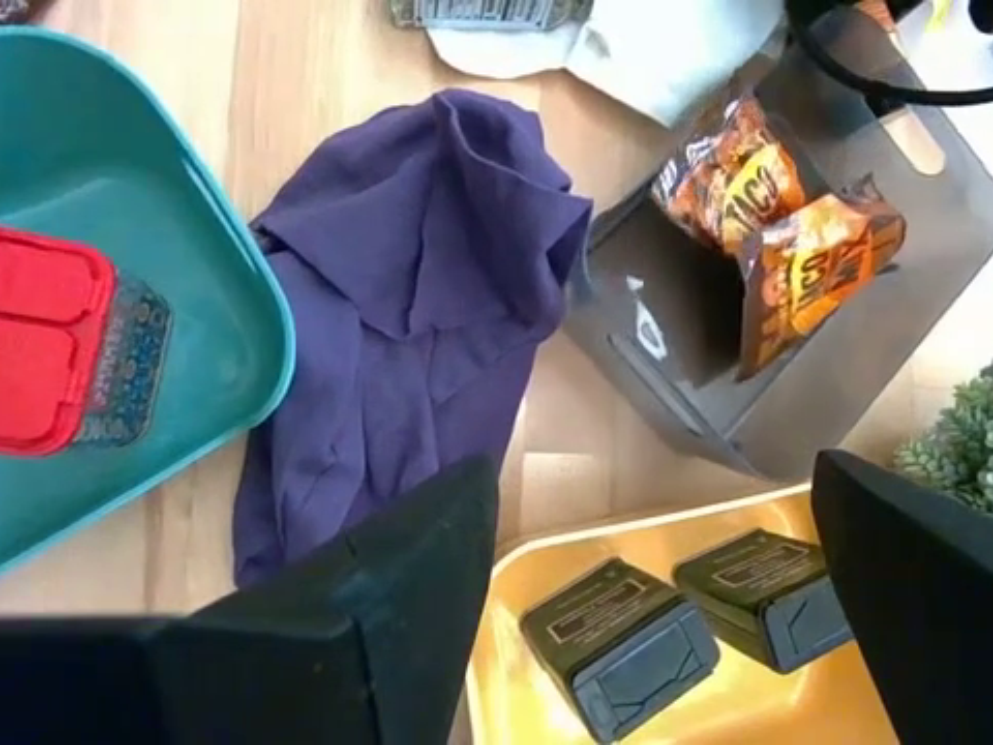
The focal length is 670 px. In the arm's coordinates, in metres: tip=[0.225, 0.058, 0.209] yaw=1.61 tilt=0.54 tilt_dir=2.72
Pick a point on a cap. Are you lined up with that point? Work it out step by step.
Cap: at (21, 282)
Going straight down, the gripper lands at: (491, 463)
Offset right in the image: about -0.153 m
Offset up in the image: about 0.055 m
Image right, in the arm's axes = (cos(yaw), sin(yaw)) = (cos(1.61), sin(1.61)) = (-0.039, 0.999)
Image up, in the arm's axes = (-sin(yaw), cos(yaw)) = (-0.999, -0.039)
Move = offset right * image right + offset up * image up = -0.153 * (-0.039, 0.999) + 0.055 * (-0.999, -0.039) = (-0.049, -0.155) m
Target = tip + move = (0.225, 0.058) + (-0.049, -0.155) = (0.176, -0.097) m
Distance to move = sqrt((-0.049)^2 + (-0.155)^2) = 0.163 m
Lined up (within 0.02 m)? 0.163 >= 0.02, so no
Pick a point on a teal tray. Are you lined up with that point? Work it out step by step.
Teal tray: at (67, 162)
Going straight down, the gripper lands at: (491, 463)
Offset right in the image: about -0.175 m
Offset up in the image: about 0.118 m
Image right, in the arm's axes = (cos(yaw), sin(yaw)) = (cos(1.61), sin(1.61)) = (-0.039, 0.999)
Image up, in the arm's axes = (-sin(yaw), cos(yaw)) = (-0.999, -0.039)
Move = offset right * image right + offset up * image up = -0.175 * (-0.039, 0.999) + 0.118 * (-0.999, -0.039) = (-0.111, -0.179) m
Target = tip + move = (0.225, 0.058) + (-0.111, -0.179) = (0.114, -0.121) m
Distance to move = sqrt((-0.111)^2 + (-0.179)^2) = 0.211 m
Lined up (within 0.02 m)? 0.211 >= 0.02, so no
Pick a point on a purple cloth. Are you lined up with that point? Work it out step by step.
Purple cloth: at (420, 226)
Going straight down, the gripper lands at: (491, 463)
Offset right in the image: about -0.037 m
Offset up in the image: about 0.095 m
Image right, in the arm's axes = (cos(yaw), sin(yaw)) = (cos(1.61), sin(1.61)) = (-0.039, 0.999)
Image up, in the arm's axes = (-sin(yaw), cos(yaw)) = (-0.999, -0.039)
Move = offset right * image right + offset up * image up = -0.037 * (-0.039, 0.999) + 0.095 * (-0.999, -0.039) = (-0.093, -0.041) m
Target = tip + move = (0.225, 0.058) + (-0.093, -0.041) = (0.132, 0.017) m
Distance to move = sqrt((-0.093)^2 + (-0.041)^2) = 0.102 m
Lined up (within 0.02 m)? 0.102 >= 0.02, so no
